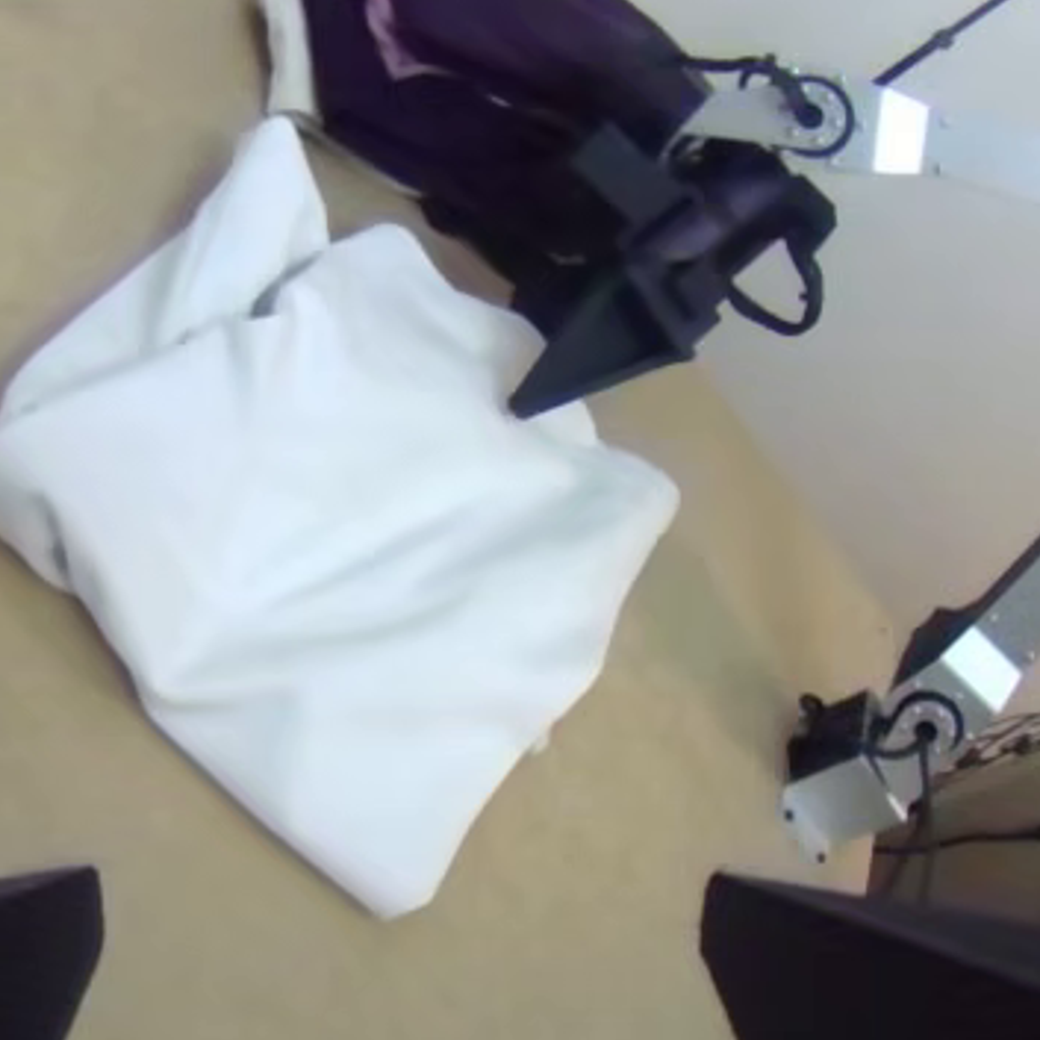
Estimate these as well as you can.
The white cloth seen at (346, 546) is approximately 24.2 centimeters in width.
